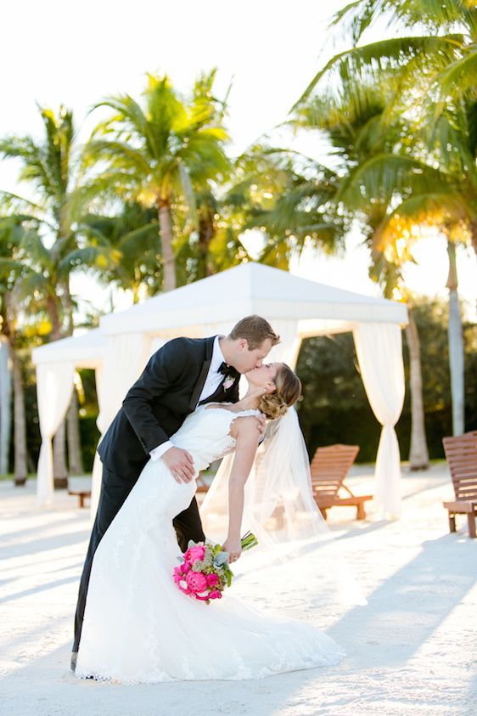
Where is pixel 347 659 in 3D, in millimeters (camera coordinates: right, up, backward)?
(516, -1426, -4512)

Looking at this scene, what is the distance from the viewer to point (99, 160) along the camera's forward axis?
1587 centimetres

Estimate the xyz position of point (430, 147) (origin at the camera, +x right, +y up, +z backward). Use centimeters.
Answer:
(242, 265, -1202)

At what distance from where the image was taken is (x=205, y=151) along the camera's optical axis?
16.0m

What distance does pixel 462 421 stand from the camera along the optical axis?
1952 cm

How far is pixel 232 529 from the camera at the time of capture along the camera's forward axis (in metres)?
4.37

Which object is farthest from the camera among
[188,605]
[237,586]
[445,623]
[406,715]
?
[237,586]

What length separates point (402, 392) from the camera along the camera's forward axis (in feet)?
38.6

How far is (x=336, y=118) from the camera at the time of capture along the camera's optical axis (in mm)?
13148

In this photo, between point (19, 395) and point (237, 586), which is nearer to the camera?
point (237, 586)

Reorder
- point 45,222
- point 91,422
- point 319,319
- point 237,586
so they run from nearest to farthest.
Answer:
point 237,586
point 319,319
point 45,222
point 91,422

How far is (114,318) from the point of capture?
11328mm

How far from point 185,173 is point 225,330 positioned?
20.7ft

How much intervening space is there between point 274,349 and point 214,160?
6805mm

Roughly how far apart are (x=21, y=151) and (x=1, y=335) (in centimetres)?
592

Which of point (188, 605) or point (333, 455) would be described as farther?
point (333, 455)

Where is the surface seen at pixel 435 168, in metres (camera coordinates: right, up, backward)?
(3.40, 3.26, -16.44)

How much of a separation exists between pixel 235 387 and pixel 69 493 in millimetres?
10146

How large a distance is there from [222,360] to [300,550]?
1.36 meters

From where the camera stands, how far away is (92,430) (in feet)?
93.2

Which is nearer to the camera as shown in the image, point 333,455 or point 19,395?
point 333,455

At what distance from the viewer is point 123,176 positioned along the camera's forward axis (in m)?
16.1

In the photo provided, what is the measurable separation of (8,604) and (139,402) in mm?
2904
